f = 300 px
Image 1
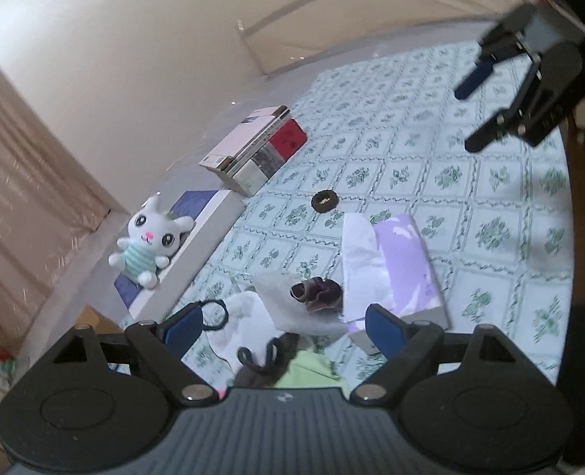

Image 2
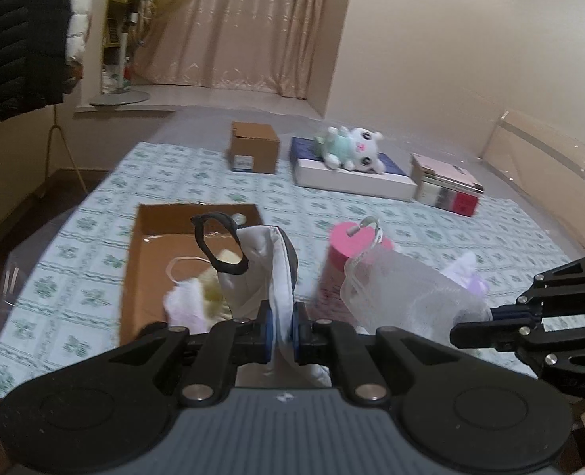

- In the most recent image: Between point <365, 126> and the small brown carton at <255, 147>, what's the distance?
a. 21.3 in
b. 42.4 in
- b
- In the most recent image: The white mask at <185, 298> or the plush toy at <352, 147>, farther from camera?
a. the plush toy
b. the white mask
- a
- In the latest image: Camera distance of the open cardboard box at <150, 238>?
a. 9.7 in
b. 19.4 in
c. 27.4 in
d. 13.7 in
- b
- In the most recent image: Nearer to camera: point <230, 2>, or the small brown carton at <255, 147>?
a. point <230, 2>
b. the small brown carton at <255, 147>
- b
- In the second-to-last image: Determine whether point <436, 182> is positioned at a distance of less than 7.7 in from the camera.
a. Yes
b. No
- b
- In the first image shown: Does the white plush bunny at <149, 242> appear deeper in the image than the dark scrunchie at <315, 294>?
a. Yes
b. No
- a
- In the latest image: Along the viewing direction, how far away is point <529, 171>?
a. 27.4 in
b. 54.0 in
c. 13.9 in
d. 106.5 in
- b
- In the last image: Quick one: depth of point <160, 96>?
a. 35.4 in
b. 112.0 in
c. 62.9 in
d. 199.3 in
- c
